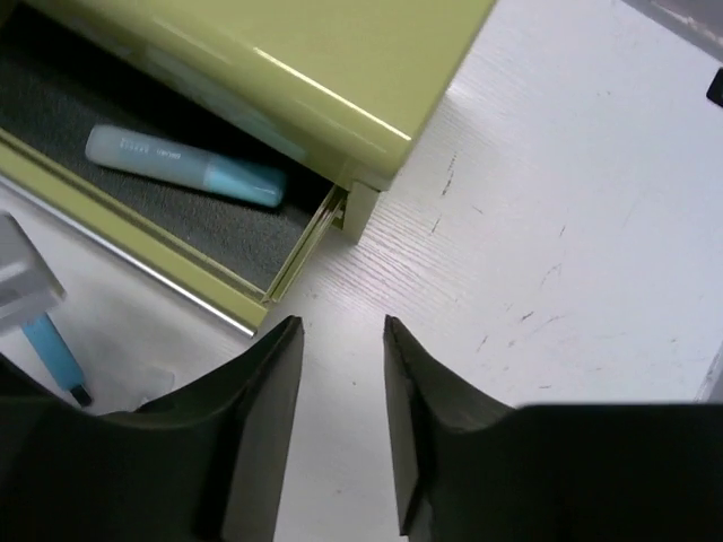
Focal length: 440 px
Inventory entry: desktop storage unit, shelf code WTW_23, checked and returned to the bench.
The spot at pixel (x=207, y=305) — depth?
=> 21.8 centimetres
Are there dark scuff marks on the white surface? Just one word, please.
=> Yes
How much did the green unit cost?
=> The photo doesn't show what the green unit cost.
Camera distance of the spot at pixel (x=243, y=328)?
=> 21.8 centimetres
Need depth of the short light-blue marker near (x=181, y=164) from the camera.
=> 25.6 centimetres
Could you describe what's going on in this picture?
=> A glossy olive-green unit with an open drawer sits on a scuffed white surface, and a pale tube with a light-blue end lies inside the drawer. Two black gripper fingers reach in from the bottom, and at the left edge there is a pale grey object near a blue stick with a black tip.
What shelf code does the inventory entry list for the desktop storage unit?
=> The shelf code listed is WTW_23.
